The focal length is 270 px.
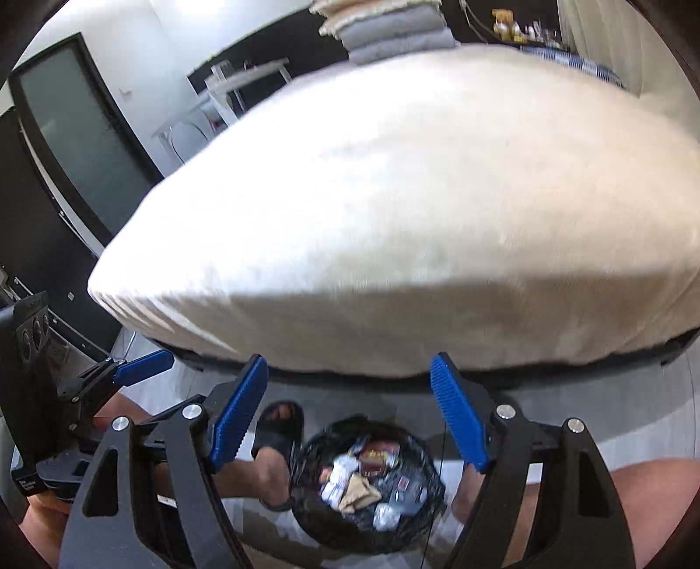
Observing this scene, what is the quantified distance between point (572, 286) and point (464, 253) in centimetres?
8.5

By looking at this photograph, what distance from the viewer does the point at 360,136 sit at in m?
0.251

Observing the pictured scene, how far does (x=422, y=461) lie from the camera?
32.4 cm

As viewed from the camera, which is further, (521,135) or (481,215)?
(521,135)

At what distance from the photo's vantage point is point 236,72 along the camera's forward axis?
146.9 centimetres

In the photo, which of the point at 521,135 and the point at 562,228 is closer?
the point at 562,228

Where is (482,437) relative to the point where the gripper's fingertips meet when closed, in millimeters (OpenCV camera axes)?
(41, 9, -63)

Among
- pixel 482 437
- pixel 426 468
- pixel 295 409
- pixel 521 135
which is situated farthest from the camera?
pixel 295 409

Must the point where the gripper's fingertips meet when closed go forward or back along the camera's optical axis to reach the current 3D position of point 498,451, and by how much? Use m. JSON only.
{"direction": "back", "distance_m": 0.071}

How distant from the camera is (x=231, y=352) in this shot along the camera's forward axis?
12.66 inches

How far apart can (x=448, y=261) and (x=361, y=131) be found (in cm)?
19.4

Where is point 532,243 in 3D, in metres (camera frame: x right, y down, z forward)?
(0.116, -0.029, 0.137)

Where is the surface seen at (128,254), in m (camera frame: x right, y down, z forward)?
(-0.397, -0.066, 0.366)

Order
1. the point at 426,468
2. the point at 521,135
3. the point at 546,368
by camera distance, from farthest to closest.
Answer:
the point at 546,368
the point at 426,468
the point at 521,135

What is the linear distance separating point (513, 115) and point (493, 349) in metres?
0.259

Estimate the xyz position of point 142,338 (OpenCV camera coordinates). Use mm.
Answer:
(-1054, 248, 1080)

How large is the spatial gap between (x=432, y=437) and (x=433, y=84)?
0.671 metres

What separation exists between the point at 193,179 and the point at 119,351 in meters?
1.350

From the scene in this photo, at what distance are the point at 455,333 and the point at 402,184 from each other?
126 millimetres

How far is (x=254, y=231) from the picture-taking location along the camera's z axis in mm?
234

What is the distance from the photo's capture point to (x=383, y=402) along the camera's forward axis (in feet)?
1.843

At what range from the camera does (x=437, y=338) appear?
217 millimetres

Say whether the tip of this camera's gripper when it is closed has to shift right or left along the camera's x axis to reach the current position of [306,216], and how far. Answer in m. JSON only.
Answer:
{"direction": "left", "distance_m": 0.034}

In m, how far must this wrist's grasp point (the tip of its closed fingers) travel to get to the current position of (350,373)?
0.182

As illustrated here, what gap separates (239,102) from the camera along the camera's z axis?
5.694 feet

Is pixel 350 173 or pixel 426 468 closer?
pixel 350 173

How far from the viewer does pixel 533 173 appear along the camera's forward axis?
0.152 m
